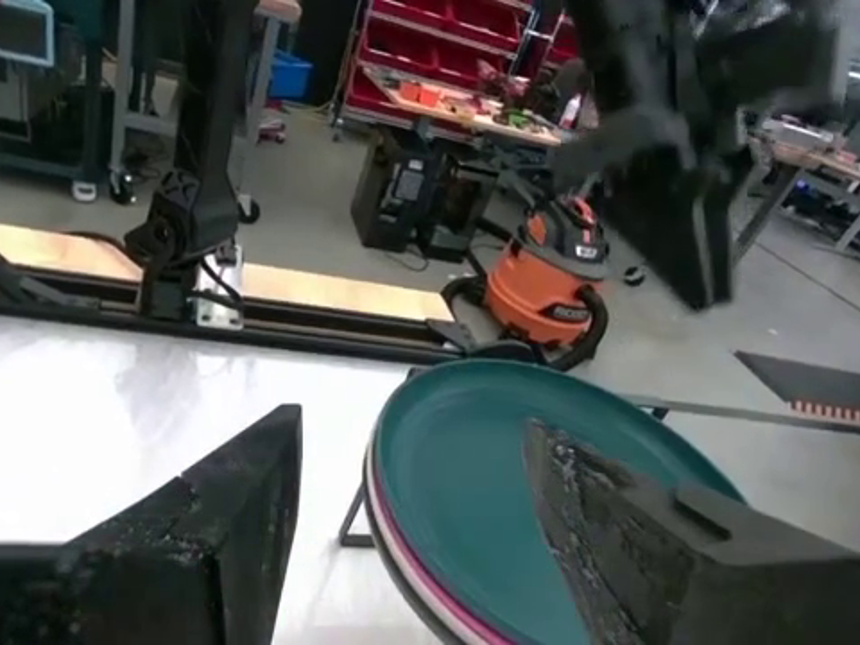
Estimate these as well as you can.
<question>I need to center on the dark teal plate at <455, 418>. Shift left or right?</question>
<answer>right</answer>
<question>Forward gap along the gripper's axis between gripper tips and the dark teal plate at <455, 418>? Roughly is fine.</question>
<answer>20 cm</answer>
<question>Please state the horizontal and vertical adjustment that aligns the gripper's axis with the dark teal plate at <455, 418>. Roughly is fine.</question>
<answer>right by 5 cm, down by 11 cm</answer>
